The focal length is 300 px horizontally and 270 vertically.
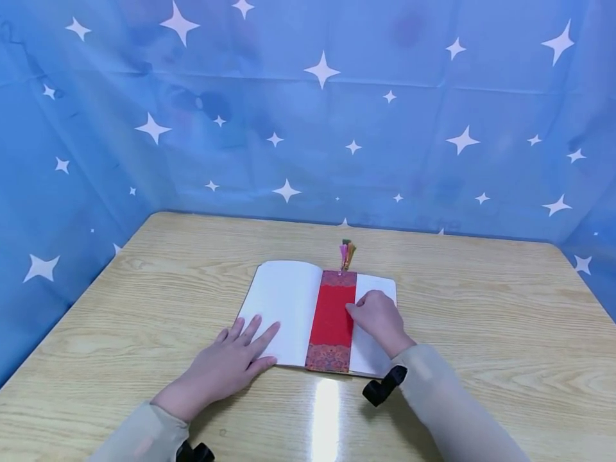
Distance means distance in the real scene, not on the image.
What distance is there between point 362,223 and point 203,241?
372 mm

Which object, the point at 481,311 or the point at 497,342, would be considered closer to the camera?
the point at 497,342

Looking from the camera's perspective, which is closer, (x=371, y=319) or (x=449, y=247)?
(x=371, y=319)

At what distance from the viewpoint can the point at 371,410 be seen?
42.6cm

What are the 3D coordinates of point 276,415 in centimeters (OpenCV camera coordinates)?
(-4.2, 28.1, 42.2)

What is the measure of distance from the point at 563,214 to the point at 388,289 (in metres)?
0.465

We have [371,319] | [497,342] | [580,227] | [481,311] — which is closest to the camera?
[371,319]

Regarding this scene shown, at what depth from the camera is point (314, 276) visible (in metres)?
0.599

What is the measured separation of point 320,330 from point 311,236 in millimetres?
264

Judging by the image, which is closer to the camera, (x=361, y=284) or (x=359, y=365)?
(x=359, y=365)

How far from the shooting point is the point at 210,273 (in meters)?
0.624

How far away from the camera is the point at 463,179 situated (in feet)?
2.060

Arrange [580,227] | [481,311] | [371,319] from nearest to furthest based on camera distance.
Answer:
[371,319]
[481,311]
[580,227]

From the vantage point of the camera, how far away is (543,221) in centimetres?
66.4

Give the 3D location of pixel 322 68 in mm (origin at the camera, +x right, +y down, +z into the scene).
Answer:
(26, -315, 529)

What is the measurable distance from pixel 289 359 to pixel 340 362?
0.261 feet

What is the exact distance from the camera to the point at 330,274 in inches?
23.59

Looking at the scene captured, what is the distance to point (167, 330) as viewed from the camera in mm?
521

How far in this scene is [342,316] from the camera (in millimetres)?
520

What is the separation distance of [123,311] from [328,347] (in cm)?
36.1

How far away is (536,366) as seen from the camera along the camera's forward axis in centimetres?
46.5

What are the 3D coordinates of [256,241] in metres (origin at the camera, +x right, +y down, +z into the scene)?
(-0.113, 0.027, 0.692)

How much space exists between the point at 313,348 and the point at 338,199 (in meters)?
0.365
